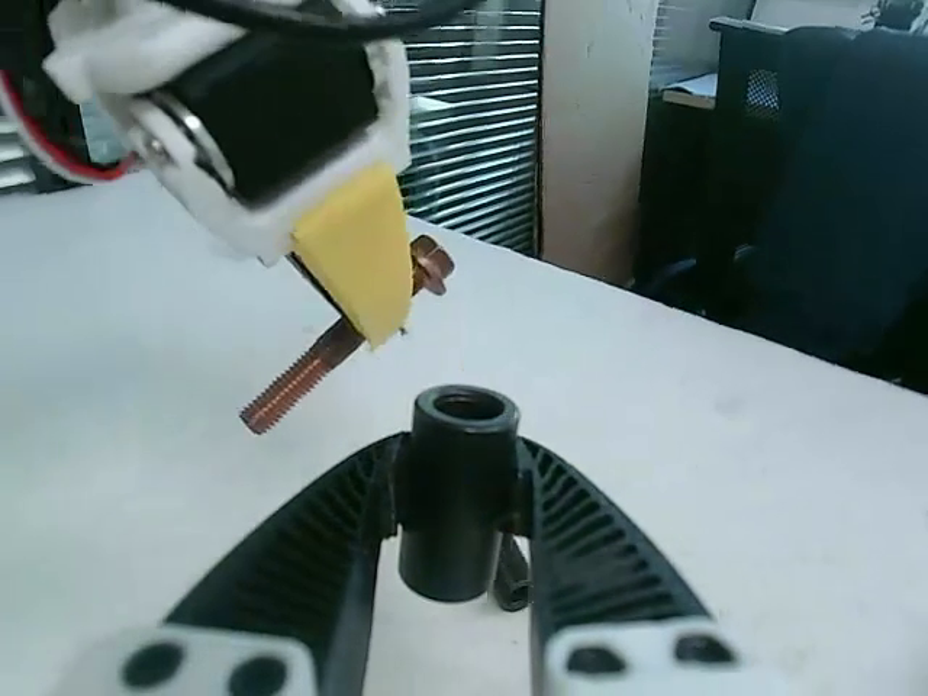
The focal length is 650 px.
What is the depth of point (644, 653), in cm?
7.7
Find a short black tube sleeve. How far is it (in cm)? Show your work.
Position in the image: (461, 499)
Edges: (454, 602), (459, 385)
Size in the image = sqrt((459 - 454)^2 + (602 - 385)^2) = 217 px
Actual size ≈ 4.4 cm
Distance from the camera = focal length * actual size / size in the image = 650 * 4.4 / 217 = 13.2 cm
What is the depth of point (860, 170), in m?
0.55
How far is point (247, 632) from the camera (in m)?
0.08
